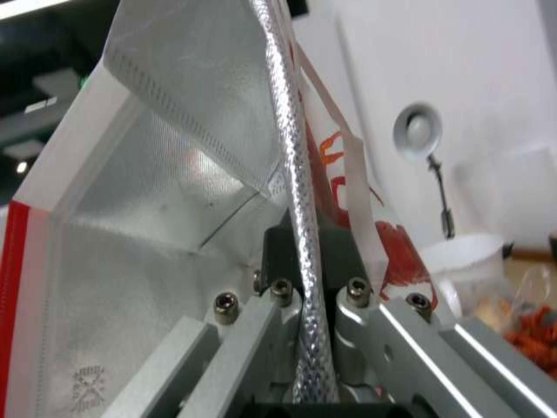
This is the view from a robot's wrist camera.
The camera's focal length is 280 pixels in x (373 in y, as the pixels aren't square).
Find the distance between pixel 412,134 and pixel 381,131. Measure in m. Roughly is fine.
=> 0.55
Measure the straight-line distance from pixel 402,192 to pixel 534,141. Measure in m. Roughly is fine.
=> 0.60
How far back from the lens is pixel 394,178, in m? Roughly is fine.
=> 1.33
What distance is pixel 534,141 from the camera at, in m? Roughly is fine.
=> 0.70
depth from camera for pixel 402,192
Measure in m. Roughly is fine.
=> 1.29
